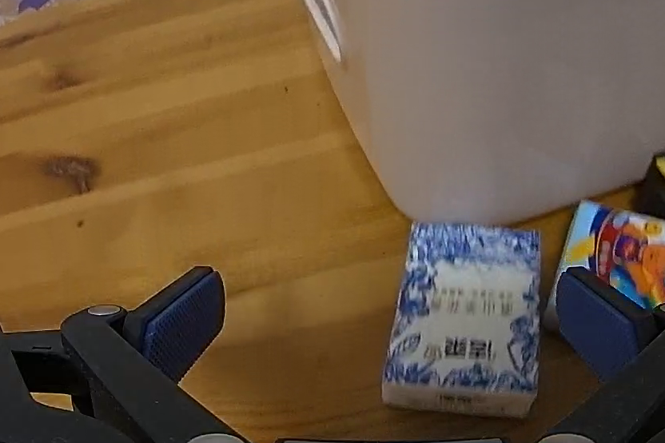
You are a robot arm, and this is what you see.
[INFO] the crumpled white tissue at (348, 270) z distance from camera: Crumpled white tissue not visible
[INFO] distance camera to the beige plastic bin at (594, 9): 15.2 centimetres
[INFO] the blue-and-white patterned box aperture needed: 4.7 centimetres
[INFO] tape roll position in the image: Not visible
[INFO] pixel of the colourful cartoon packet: (650, 261)
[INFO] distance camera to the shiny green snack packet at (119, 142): Shiny green snack packet not visible
